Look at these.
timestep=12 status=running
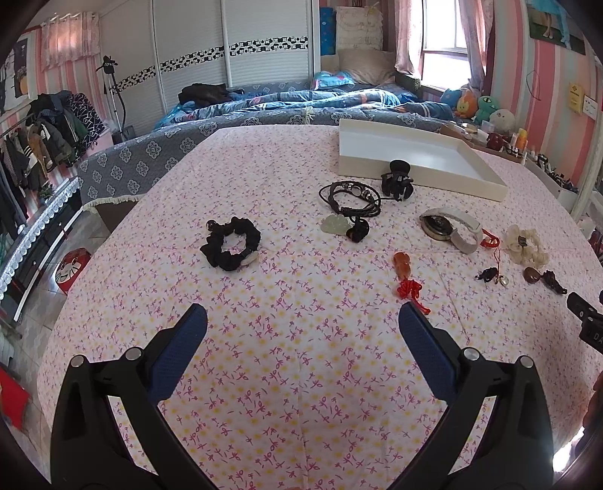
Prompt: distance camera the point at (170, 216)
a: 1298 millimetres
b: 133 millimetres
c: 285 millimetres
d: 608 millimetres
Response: c

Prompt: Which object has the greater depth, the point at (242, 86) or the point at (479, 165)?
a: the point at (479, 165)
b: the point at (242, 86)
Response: b

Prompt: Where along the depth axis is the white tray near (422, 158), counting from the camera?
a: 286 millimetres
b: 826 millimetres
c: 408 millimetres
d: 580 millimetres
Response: c

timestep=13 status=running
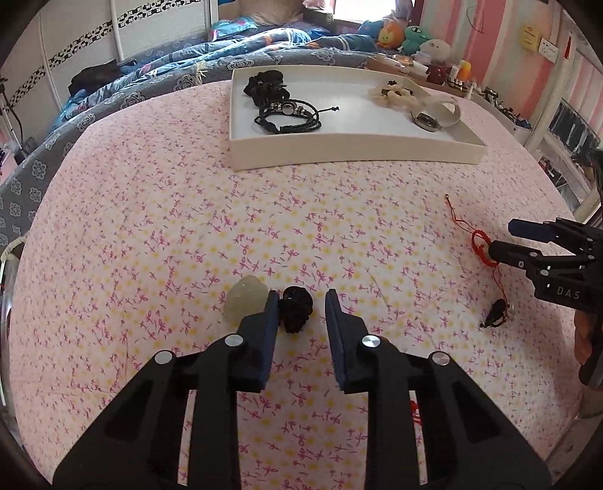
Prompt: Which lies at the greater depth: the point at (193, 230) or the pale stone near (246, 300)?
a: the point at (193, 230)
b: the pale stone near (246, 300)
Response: a

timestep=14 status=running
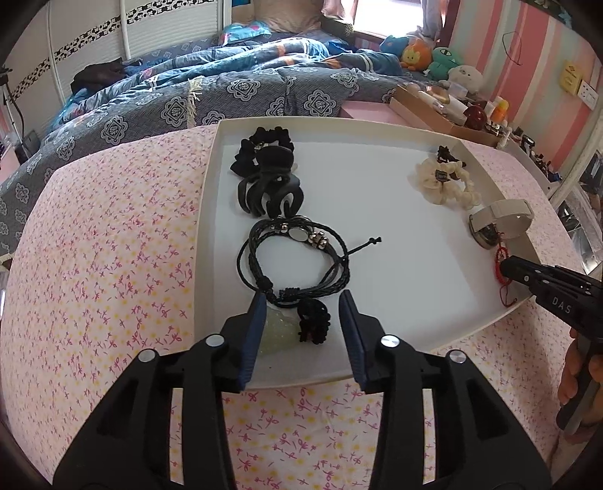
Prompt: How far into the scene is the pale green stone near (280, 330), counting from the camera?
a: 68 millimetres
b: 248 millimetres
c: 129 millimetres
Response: c

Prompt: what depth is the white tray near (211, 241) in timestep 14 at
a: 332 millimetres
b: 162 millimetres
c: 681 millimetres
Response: b

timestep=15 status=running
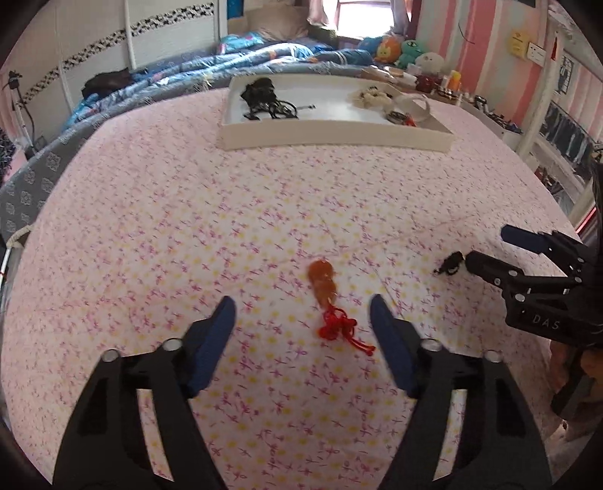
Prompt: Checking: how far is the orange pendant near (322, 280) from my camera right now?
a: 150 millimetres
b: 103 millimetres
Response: a

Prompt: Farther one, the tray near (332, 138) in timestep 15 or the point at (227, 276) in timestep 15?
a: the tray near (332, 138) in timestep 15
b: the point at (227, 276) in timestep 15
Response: a

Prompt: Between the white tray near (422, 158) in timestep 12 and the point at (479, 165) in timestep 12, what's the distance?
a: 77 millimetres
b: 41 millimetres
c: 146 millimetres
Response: c

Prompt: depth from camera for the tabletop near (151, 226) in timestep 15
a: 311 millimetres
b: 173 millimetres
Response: b

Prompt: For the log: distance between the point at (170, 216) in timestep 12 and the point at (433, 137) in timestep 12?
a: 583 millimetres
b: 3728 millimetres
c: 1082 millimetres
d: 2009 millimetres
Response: a

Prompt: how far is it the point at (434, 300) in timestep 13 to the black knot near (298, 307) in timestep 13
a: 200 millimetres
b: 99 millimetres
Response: b

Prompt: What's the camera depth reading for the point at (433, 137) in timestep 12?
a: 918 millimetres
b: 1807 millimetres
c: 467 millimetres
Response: c

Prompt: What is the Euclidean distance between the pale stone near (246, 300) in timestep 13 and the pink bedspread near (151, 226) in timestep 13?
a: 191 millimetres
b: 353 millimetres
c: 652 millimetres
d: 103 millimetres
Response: d

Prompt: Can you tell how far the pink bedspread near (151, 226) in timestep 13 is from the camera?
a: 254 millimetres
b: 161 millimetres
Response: b

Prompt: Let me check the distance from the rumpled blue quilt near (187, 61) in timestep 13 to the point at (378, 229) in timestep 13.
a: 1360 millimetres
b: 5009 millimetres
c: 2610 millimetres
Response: a

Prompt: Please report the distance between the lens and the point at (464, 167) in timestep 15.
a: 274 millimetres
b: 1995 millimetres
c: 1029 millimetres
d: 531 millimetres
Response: a

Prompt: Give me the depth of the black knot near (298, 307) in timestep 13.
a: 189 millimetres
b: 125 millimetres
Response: b

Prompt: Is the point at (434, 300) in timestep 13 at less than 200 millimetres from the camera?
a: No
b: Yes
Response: b

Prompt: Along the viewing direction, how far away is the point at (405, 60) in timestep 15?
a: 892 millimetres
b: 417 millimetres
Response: a

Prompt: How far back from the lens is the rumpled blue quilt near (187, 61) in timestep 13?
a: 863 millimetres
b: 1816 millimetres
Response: a

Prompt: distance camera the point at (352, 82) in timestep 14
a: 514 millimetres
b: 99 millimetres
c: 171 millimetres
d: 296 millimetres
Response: a

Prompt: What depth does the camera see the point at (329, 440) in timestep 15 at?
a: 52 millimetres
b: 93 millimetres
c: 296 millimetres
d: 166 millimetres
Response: b

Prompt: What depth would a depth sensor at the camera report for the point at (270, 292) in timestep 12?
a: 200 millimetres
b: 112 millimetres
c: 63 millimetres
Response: a

